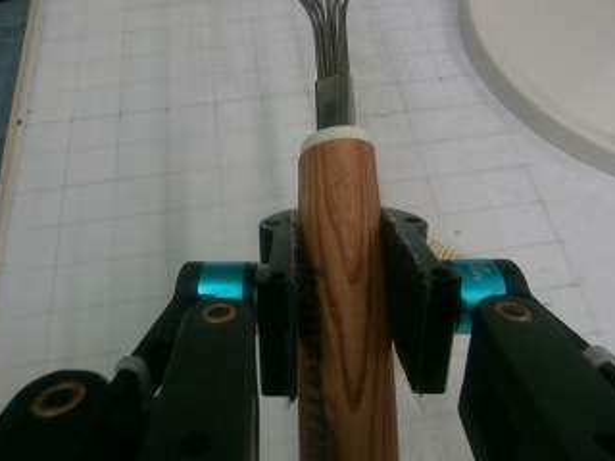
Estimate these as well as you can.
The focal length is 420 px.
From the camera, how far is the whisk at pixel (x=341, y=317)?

Roughly 76 mm.

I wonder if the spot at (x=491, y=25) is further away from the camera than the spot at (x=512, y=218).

Yes.

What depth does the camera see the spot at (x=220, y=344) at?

Roughly 60 mm.

